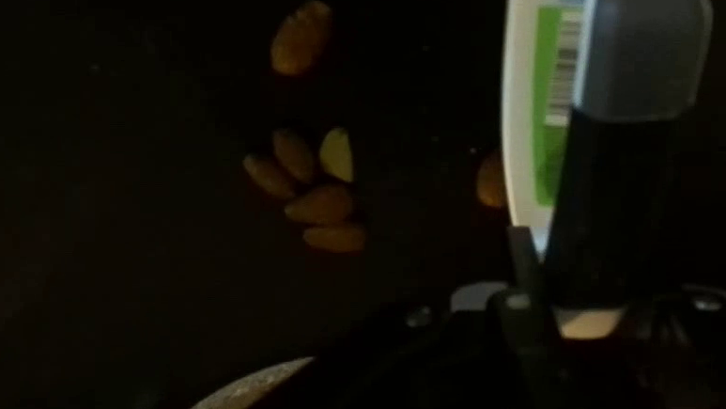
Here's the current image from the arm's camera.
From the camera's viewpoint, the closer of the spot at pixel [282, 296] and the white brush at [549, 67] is the white brush at [549, 67].
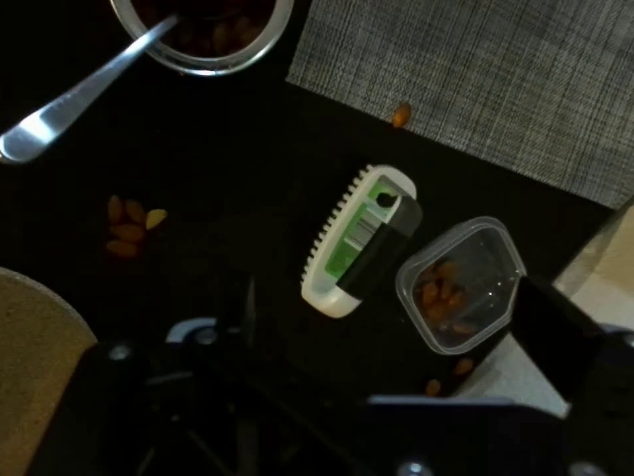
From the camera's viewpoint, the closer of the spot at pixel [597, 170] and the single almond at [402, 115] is the single almond at [402, 115].
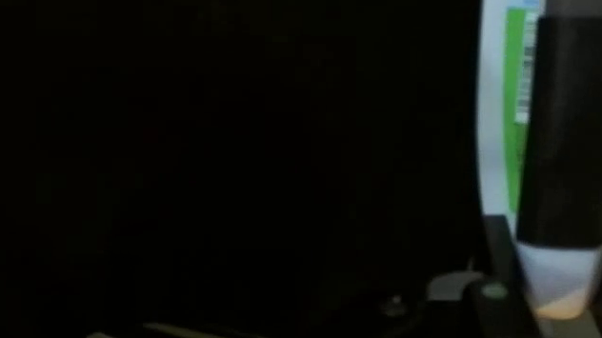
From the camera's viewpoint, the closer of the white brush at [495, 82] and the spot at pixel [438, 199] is the white brush at [495, 82].
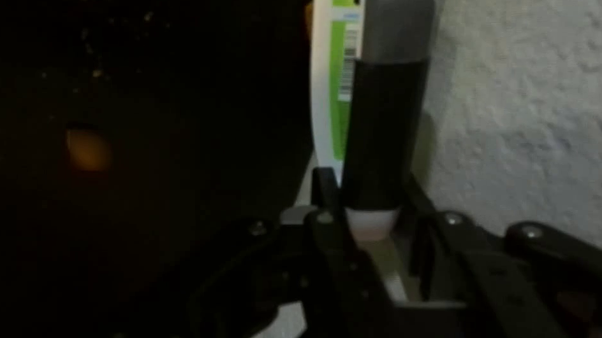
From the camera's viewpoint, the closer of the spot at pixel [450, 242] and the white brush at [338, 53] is the spot at pixel [450, 242].
